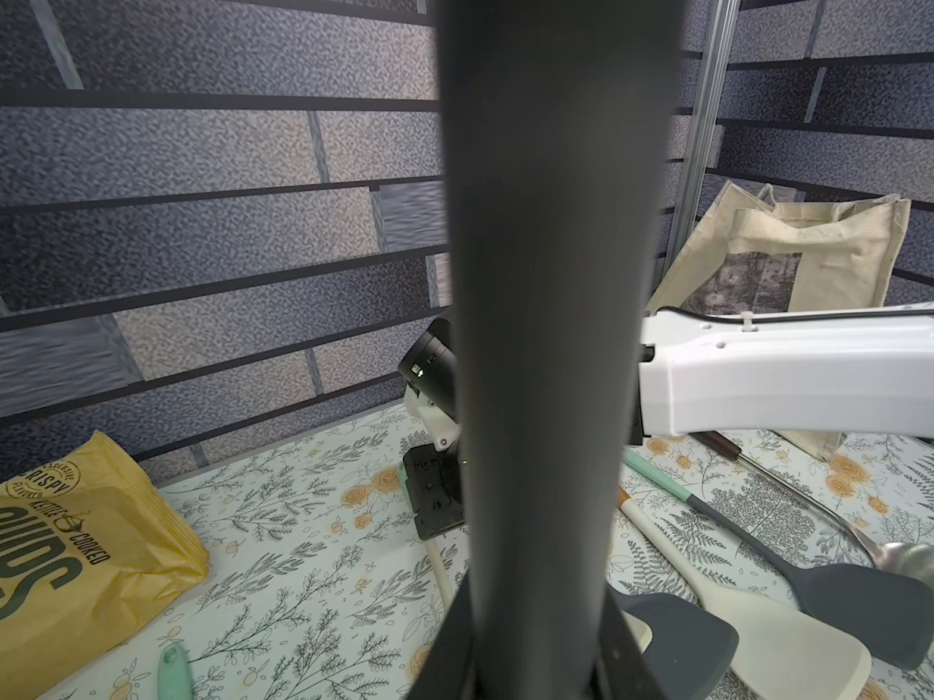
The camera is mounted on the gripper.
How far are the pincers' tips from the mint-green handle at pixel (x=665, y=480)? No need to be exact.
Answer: 44 cm.
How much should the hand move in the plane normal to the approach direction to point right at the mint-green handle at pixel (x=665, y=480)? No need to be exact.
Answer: Right 17 cm / down 27 cm.
